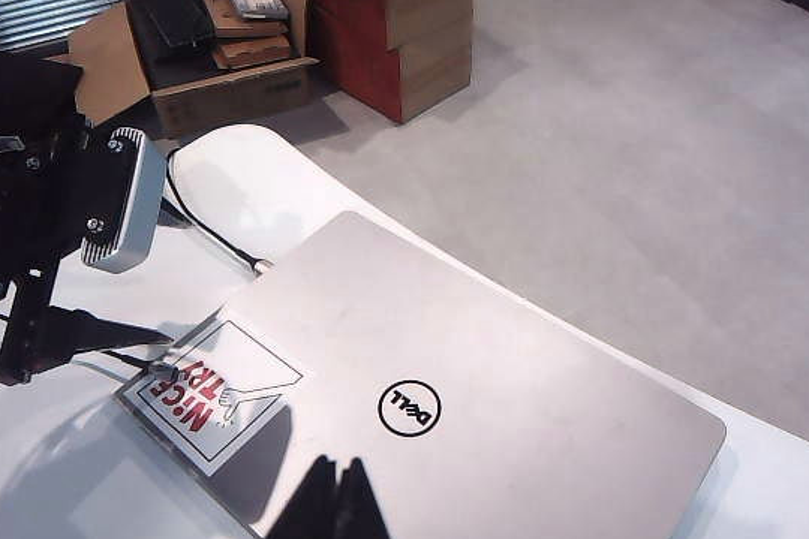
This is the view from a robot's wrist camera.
The real-world width of the sticker at column 235, row 382 is close to 8.3cm.
From the viewpoint of this photo, the laptop is 41.0cm away.
